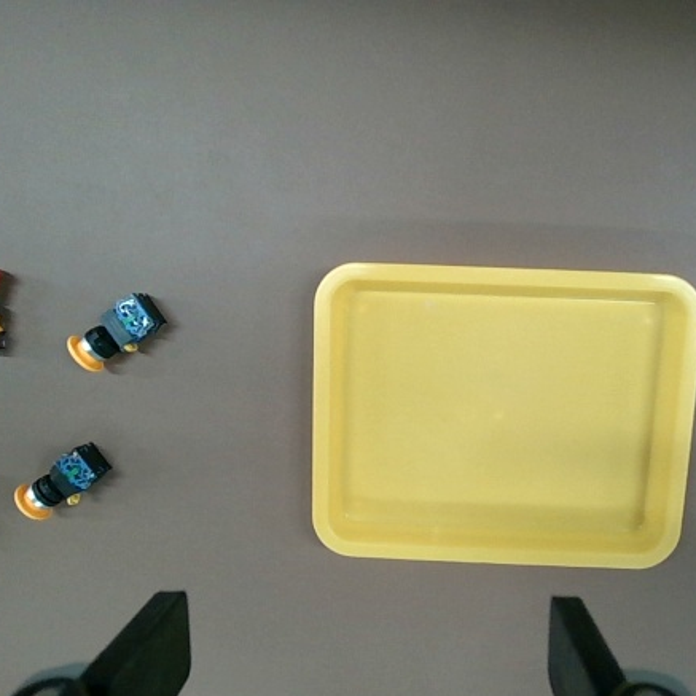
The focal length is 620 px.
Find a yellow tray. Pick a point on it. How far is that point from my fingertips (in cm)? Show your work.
Where the fingertips would meet: at (375, 609), depth ≈ 16.4 cm
Yellow tray: at (502, 410), depth ≈ 56.9 cm
Forward = object depth − fingertip depth = 56.9 − 16.4 = 40.5 cm
Right of the fingertips ≈ 9.0 cm
Down from the fingertips ≈ -3.6 cm
Distance = √(forward² + right² + down²) = √(40.5² + 9.0² + (-3.6)²) = 41.6 cm
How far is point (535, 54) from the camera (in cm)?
52.1
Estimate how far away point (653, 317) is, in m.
0.551
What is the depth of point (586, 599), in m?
0.595
